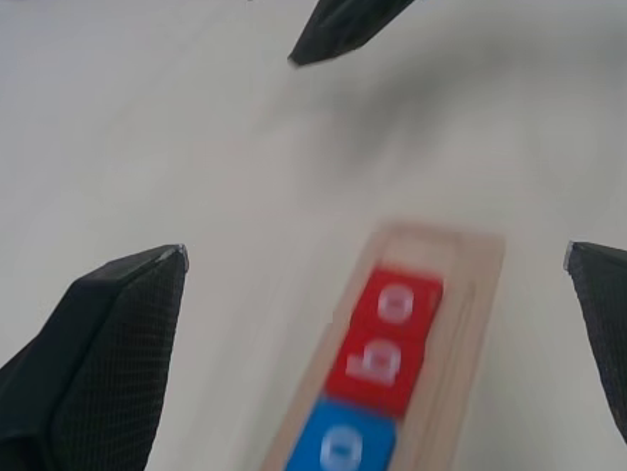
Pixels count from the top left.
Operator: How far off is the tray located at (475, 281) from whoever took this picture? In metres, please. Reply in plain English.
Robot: From the viewpoint of this photo, the tray located at (475, 281) is 0.221 m away.
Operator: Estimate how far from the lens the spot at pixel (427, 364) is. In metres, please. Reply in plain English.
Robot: From the viewpoint of this photo, the spot at pixel (427, 364) is 0.200 m away.
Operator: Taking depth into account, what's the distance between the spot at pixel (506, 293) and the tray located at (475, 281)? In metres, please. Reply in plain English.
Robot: The spot at pixel (506, 293) and the tray located at (475, 281) sit about 0.013 m from each other.
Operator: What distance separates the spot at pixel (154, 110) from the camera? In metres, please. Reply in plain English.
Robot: In this image, the depth of the spot at pixel (154, 110) is roughly 0.364 m.
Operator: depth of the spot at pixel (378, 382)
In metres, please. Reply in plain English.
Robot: The scene depth at the spot at pixel (378, 382) is 0.193 m.
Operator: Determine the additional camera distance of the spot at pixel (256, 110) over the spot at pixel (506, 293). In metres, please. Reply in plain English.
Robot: In this image, the spot at pixel (256, 110) is behind the spot at pixel (506, 293) by roughly 0.120 m.
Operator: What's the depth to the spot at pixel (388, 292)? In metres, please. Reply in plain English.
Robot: Relative to the camera, the spot at pixel (388, 292) sits at a depth of 0.217 m.
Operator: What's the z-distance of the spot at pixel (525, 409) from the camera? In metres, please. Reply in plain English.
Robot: The scene depth at the spot at pixel (525, 409) is 0.187 m.
